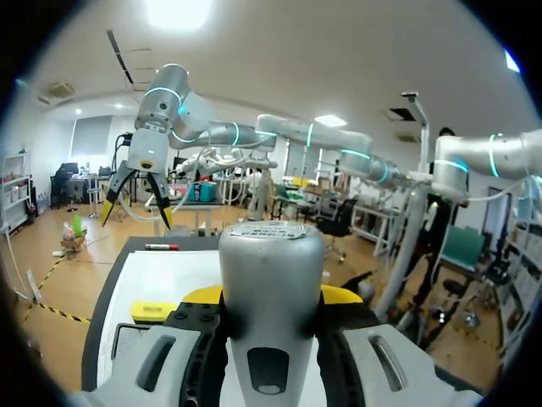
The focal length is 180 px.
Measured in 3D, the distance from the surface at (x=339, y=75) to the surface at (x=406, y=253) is 2365 mm.
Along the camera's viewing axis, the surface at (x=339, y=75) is 1852 mm out.
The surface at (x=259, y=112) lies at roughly 3958 mm from the camera.
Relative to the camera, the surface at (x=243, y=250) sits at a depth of 71 mm.
